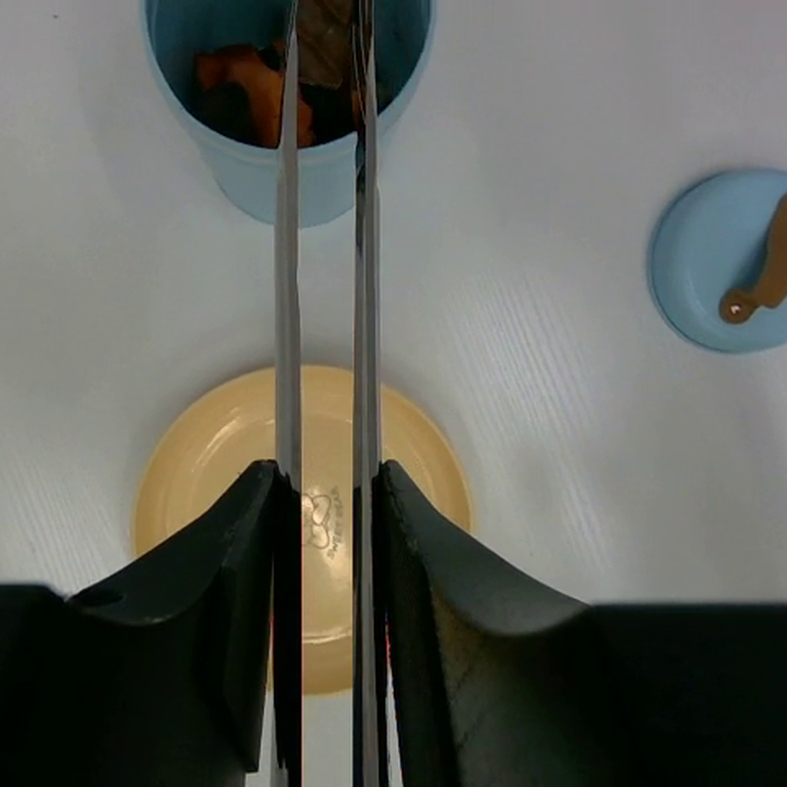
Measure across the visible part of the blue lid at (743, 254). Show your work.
Actual span ≈ 10.3 cm
Edge pixels: (743, 171), (743, 351)
Span in the image = 351 − 171 = 180 px
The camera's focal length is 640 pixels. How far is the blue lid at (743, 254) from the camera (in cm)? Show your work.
Depth = focal length × actual span / span in the image = 640 × 10.3 / 180 = 36.6 cm
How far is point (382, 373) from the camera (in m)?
0.389
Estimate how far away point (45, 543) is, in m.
0.395
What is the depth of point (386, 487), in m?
0.122
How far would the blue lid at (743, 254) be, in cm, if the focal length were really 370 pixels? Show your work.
Depth = focal length × actual span / span in the image = 370 × 10.3 / 180 = 21.2 cm
